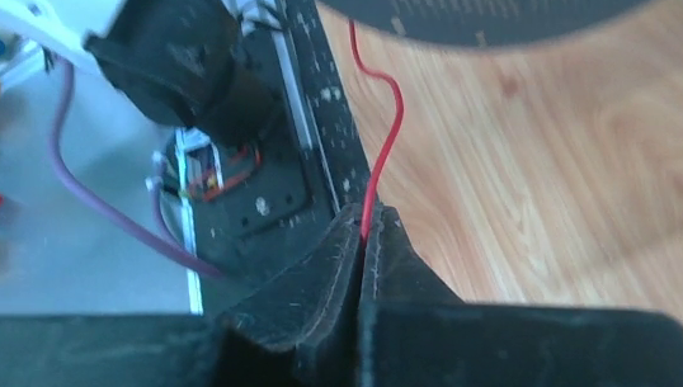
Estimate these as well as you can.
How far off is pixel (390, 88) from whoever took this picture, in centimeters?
I'd estimate 41.7 centimeters.
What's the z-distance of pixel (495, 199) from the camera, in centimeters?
Somewhere near 34.5 centimeters.
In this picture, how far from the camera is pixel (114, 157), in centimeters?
It's 54.1 centimeters away.
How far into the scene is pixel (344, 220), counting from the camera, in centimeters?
12.8 centimeters.
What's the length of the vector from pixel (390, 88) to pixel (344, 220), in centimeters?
It comes to 30.4 centimeters.
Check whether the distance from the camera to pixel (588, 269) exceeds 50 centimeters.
No
